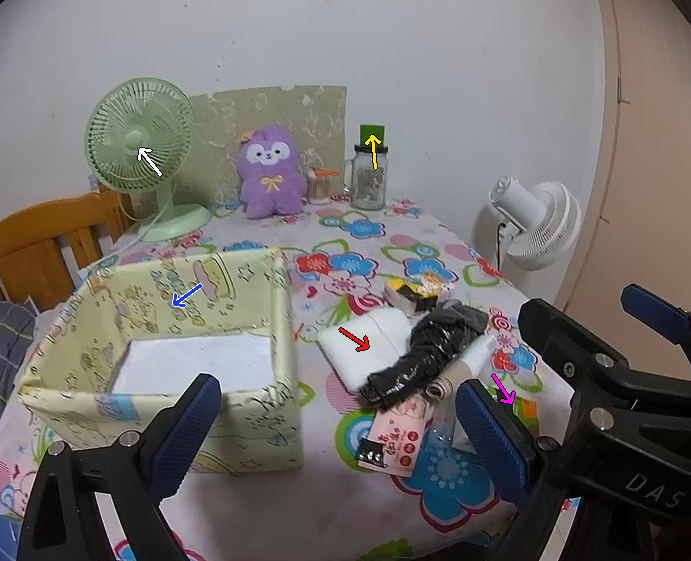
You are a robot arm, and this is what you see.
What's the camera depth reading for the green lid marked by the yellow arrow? Around 21.9 in
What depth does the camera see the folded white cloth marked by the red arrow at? Around 10.0 in
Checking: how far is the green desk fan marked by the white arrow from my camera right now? Around 14.6 in
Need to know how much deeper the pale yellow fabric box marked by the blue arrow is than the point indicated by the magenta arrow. Around 2.0 in
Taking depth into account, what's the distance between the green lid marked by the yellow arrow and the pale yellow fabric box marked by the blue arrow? Around 19.4 in
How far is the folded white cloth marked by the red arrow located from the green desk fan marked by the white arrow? Around 18.4 in
